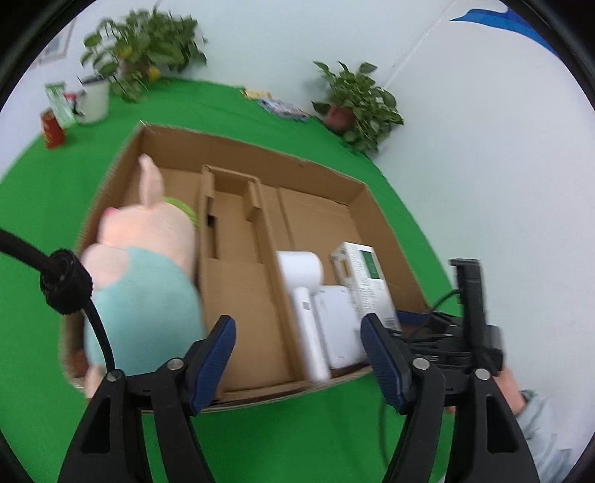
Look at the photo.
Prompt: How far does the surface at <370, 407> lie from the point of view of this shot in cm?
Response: 25.7 cm

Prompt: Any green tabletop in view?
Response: yes

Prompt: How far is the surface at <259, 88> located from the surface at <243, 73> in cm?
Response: 9.9 cm

